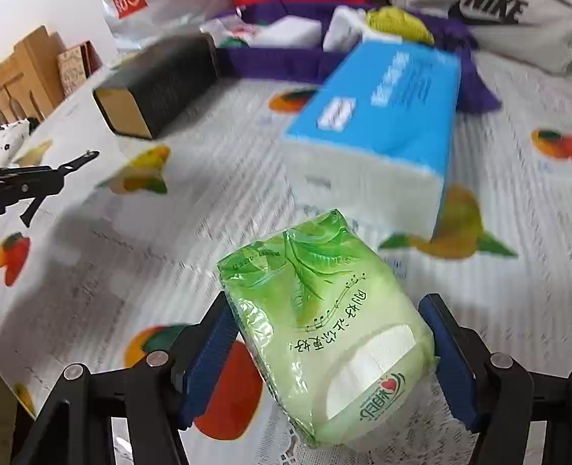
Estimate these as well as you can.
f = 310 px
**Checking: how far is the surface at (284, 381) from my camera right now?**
8.6 centimeters

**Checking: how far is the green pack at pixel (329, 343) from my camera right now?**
8.8 centimeters

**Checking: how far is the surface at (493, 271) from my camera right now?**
14.8 centimeters

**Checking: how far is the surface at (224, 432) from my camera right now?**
12.6 centimeters

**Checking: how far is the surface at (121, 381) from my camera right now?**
7.3 centimeters

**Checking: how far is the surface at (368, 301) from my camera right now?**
9.4 centimeters

